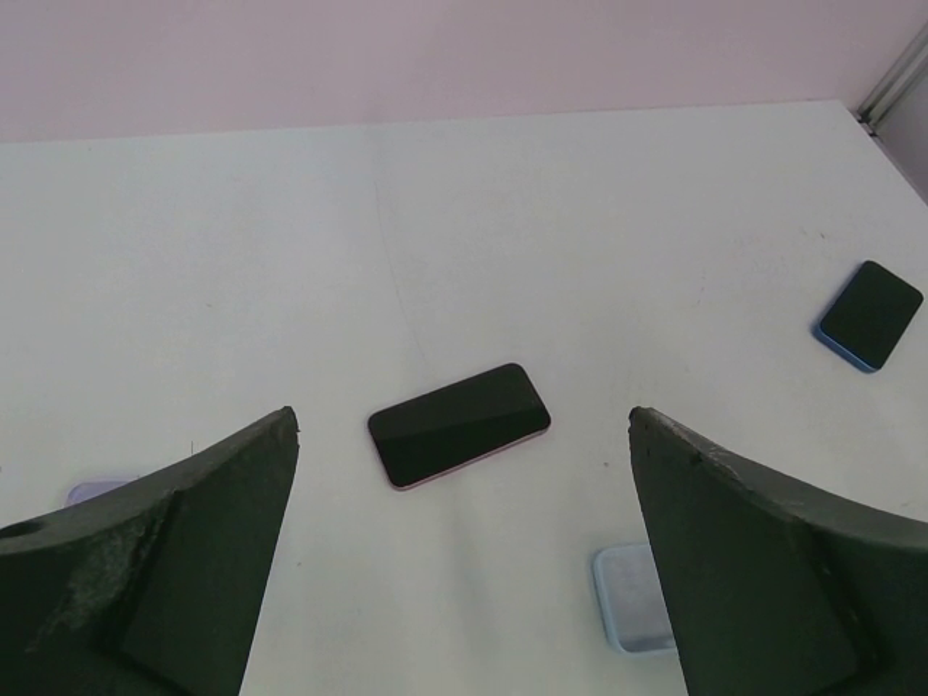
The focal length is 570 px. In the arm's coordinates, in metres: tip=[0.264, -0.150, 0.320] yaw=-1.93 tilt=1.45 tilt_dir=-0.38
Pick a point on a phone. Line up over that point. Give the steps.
Phone: pixel (432, 434)
Where the gripper would land: (421, 605)
Gap right in the image ≈ 0.005 m
Gap up in the image ≈ 0.132 m
Image right, in the arm's axes = (cos(yaw), sin(yaw)) = (cos(-1.93), sin(-1.93)) = (-0.352, -0.936)
Image up, in the arm's axes = (-sin(yaw), cos(yaw)) = (0.936, -0.352)
Move = gap right × image right + gap up × image up = 0.005 × (-0.352, -0.936) + 0.132 × (0.936, -0.352) = (0.122, -0.051) m
Target = tip + move = (0.264, -0.150) + (0.122, -0.051) = (0.386, -0.201) m
Length of the move = √(0.122² + (-0.051)²) = 0.132 m
Lined up before the move (within 0.02 m)? 0.132 ≥ 0.02, so no
